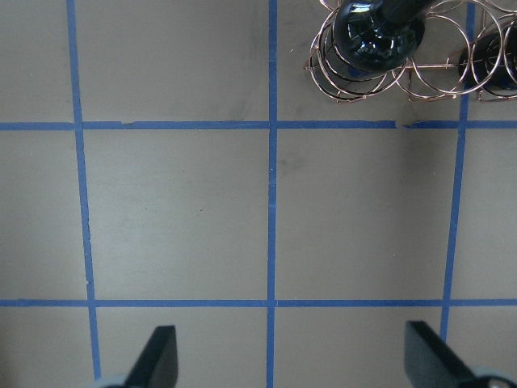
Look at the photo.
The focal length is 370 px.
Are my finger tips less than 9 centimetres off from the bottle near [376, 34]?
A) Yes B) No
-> B) No
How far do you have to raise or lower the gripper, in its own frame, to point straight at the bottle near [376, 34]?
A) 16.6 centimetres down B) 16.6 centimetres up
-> B) 16.6 centimetres up
